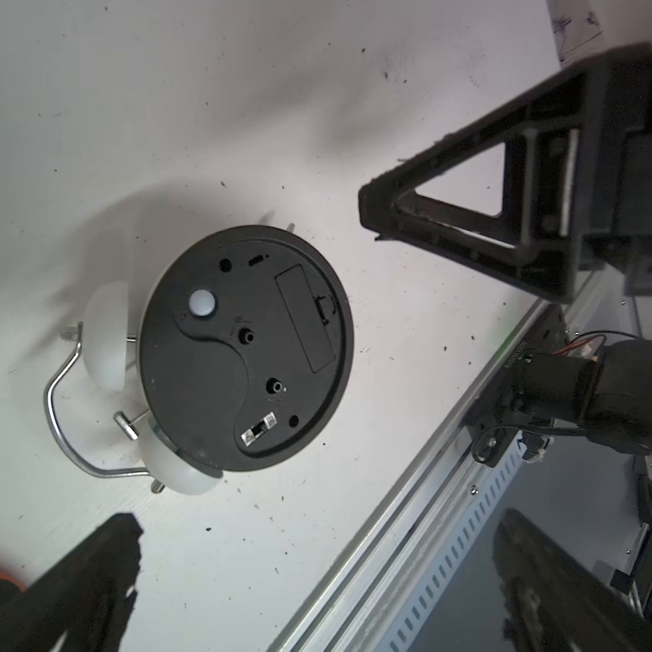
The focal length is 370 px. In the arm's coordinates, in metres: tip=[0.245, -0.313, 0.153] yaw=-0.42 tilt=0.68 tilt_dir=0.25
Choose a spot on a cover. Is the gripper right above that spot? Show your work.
Cover: at (305, 315)
Going straight down, the gripper lands at: (211, 423)
Error right in the picture ≈ 0.050 m
Error up in the picture ≈ 0.047 m
Picture right, in the arm's axes = (cos(yaw), sin(yaw)) = (cos(-0.42), sin(-0.42)) = (0.913, -0.408)
Picture up, in the arm's axes = (-sin(yaw), cos(yaw)) = (0.408, 0.913)
Move = error right × picture right + error up × picture up = 0.050 × (0.913, -0.408) + 0.047 × (0.408, 0.913) = (0.065, 0.023) m
New position = tip + move = (0.245, -0.313) + (0.065, 0.023) = (0.310, -0.290) m
Distance to move = √(0.065² + 0.023²) = 0.069 m
Lined up (within 0.02 m)? 0.069 ≥ 0.02, so no
